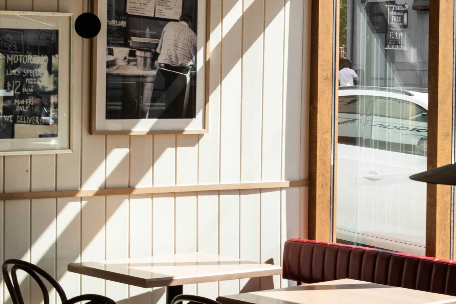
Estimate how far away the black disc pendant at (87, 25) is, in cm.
447.3
